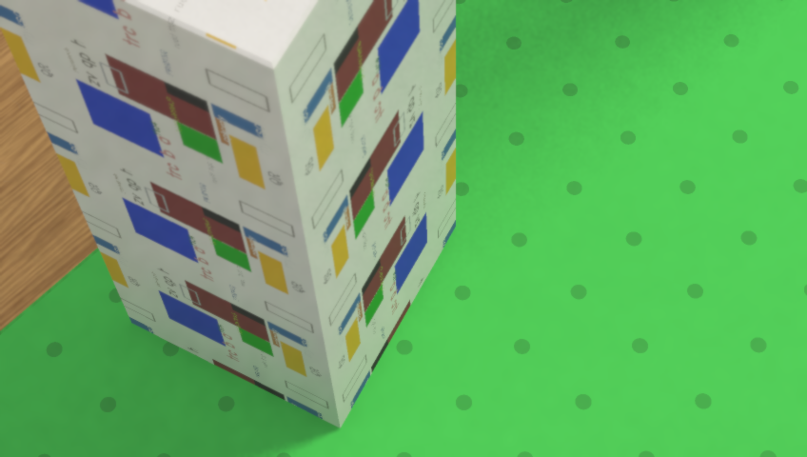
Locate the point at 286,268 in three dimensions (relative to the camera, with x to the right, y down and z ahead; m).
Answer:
(-0.028, 0.010, 0.421)

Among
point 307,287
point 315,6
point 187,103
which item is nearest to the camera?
point 315,6

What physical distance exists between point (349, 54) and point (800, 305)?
219 millimetres

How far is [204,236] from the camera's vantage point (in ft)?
1.418

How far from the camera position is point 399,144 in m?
0.439

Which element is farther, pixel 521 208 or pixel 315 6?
pixel 521 208

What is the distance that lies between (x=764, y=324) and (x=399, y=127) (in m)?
0.158

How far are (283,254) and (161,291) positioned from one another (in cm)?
8.7

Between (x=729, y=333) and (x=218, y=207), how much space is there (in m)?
0.190

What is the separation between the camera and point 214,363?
527 mm

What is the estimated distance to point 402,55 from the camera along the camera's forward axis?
40.6 cm

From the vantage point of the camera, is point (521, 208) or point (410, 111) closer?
point (410, 111)

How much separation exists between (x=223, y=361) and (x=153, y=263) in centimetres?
5.9

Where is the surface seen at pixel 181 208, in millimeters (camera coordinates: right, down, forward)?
(-54, -5, 423)

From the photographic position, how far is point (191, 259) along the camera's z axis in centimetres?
45.3

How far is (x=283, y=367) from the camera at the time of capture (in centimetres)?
49.5

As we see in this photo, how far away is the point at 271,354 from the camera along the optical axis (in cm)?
49.0

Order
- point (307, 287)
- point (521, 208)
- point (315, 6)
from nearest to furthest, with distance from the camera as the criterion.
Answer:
point (315, 6) → point (307, 287) → point (521, 208)

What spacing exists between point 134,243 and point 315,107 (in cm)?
11.9

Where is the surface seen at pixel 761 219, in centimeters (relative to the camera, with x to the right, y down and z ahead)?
(11.2, -0.3, 54.5)

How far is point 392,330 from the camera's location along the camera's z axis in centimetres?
52.7

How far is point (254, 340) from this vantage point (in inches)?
19.14

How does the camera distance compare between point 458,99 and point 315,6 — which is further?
point 458,99
